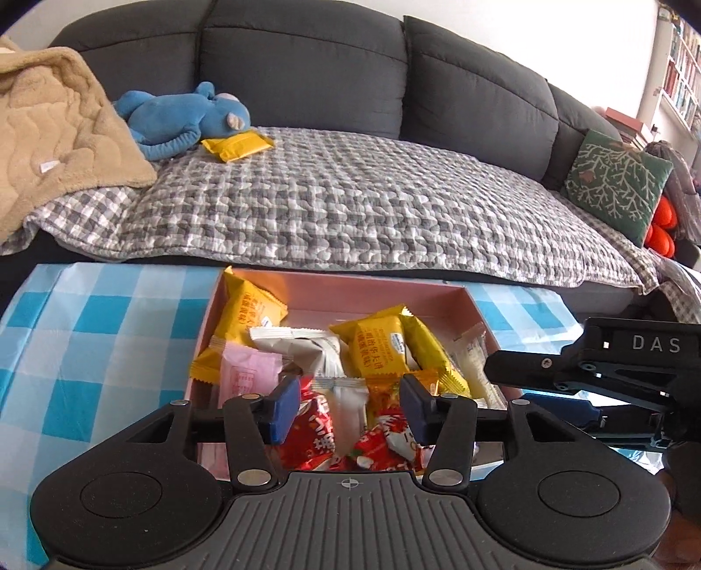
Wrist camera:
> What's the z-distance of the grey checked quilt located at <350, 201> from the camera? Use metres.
Maybe 0.415 m.
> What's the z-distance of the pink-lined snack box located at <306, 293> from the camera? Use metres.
Maybe 0.316 m.
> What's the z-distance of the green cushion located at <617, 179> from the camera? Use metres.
Maybe 0.772 m.
